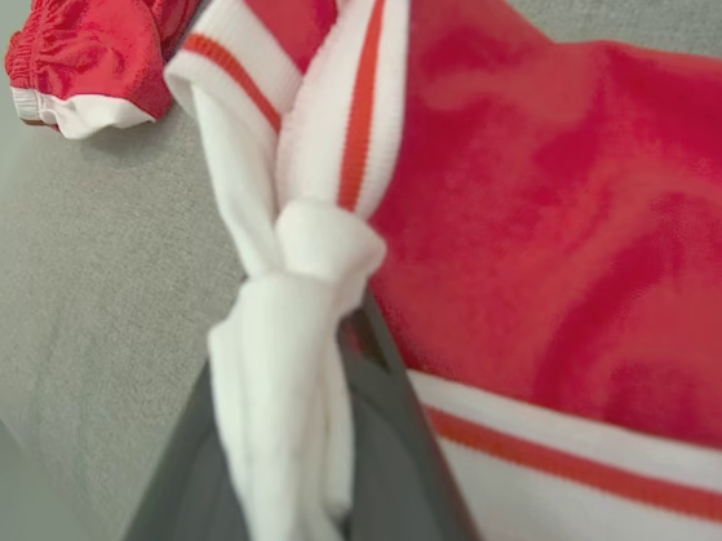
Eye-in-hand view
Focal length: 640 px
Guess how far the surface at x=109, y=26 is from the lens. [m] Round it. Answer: approx. 0.34 meters
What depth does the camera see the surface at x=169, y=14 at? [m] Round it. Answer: approx. 0.35 meters
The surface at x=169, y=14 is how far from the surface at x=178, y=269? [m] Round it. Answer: approx. 0.16 meters
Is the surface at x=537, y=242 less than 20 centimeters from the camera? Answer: yes
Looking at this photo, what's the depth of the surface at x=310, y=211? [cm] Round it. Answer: approx. 9 centimeters
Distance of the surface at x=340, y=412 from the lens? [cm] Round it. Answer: approx. 8 centimeters
